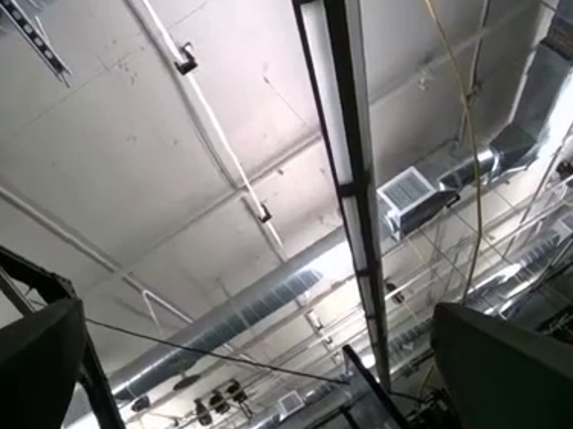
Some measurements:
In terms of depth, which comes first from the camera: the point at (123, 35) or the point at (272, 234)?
point at (123, 35)

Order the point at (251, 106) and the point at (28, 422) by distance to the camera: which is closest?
point at (28, 422)

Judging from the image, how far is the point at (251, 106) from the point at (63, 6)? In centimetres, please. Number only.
115

